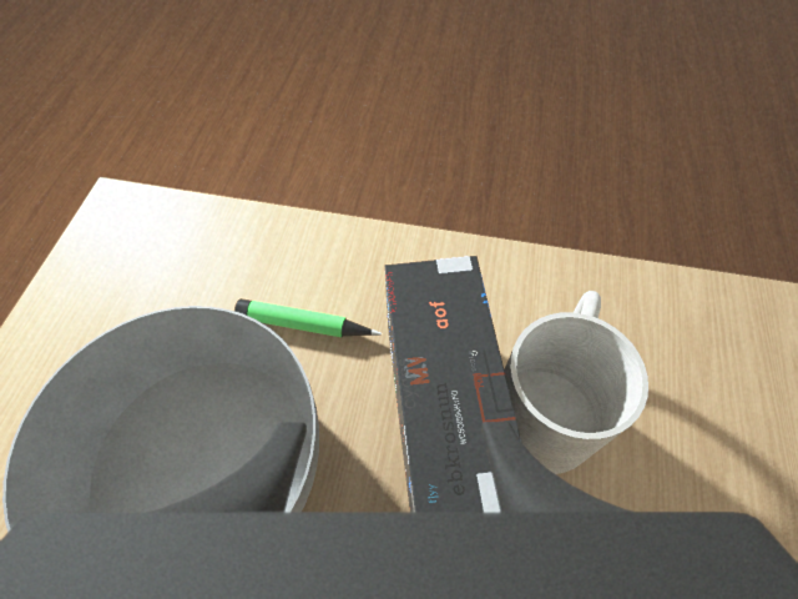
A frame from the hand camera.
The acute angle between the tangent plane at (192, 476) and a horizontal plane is 0°.
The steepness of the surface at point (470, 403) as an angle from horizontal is 0°.
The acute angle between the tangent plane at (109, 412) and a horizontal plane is 70°.
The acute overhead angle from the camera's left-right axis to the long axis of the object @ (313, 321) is 12°.
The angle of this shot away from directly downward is 30°.
